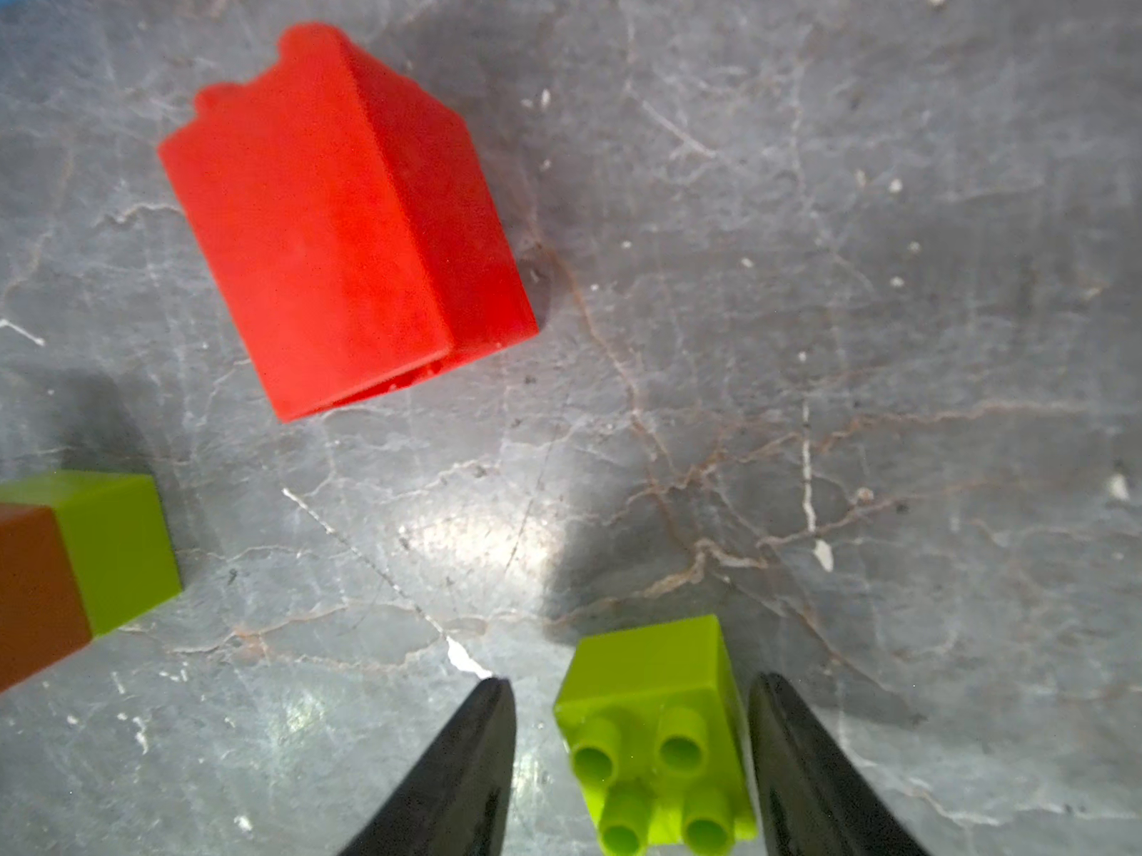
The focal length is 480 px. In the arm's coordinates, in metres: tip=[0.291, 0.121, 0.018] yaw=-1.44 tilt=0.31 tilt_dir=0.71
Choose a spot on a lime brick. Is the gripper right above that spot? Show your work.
Lime brick: at (654, 734)
Spot straight below the gripper: (633, 699)
Error right in the picture ≈ 0.005 m
Error up in the picture ≈ 0.000 m
Picture right, in the arm's axes = (cos(yaw), sin(yaw)) = (cos(-1.44), sin(-1.44)) = (0.130, -0.991)
Picture up, in the arm's axes = (-sin(yaw), cos(yaw)) = (0.991, 0.130)
Move = error right * picture right + error up * picture up = 0.005 * (0.130, -0.991) + 0.000 * (0.991, 0.130) = (0.001, -0.005) m
New position = tip + move = (0.291, 0.121) + (0.001, -0.005) = (0.292, 0.116) m
Length of the move = sqrt(0.001^2 + (-0.005)^2) = 0.005 m
Lined up (within 0.02 m)? 0.005 < 0.02, so yes
